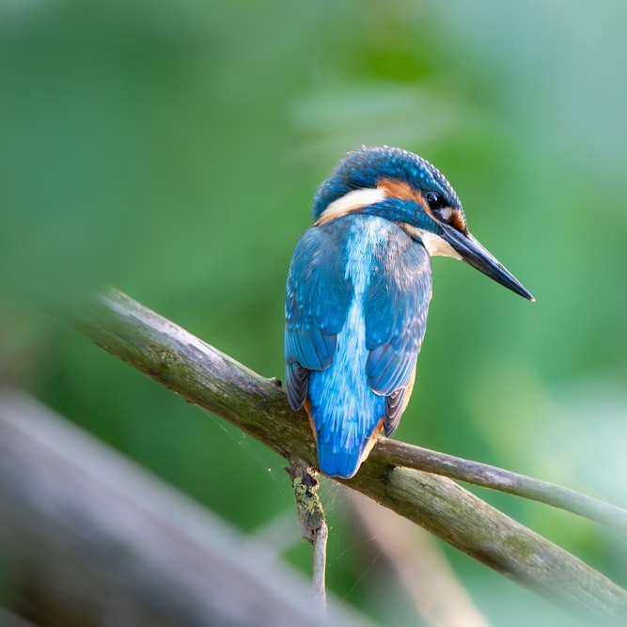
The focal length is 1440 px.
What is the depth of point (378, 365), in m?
0.540
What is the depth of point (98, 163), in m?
0.253
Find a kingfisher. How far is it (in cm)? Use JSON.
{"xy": [368, 295], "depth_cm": 56.4}
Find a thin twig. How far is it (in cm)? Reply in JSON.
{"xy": [547, 494], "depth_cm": 45.0}
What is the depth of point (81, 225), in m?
0.253
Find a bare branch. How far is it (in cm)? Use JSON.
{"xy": [311, 524], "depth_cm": 49.5}
